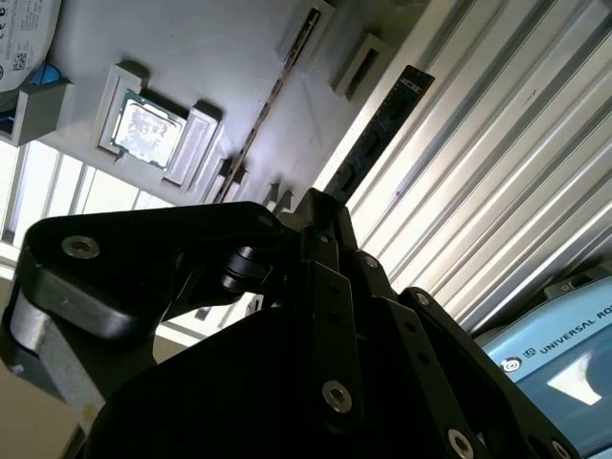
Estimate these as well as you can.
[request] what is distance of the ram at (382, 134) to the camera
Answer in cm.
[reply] 13.7 cm
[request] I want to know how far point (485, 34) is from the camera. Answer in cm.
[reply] 22.0 cm
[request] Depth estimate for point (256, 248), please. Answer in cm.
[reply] 10.2 cm
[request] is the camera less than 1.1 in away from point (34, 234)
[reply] no
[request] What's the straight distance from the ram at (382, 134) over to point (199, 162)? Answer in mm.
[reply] 140 mm
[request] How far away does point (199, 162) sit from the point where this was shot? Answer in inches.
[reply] 9.4 in
